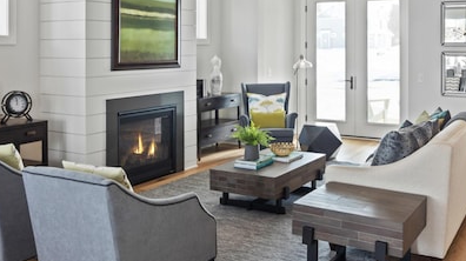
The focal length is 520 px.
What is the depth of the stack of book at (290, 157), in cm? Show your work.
Opposite edges: (274, 161), (303, 153)
Real size ≈ 27.3 cm
Size in pixels = sqrt((303 - 274)^2 + (161 - 153)^2) = 30 px
Distance = focal length * real size / size in pixels = 520 * 27.3 / 30 = 473.2 cm
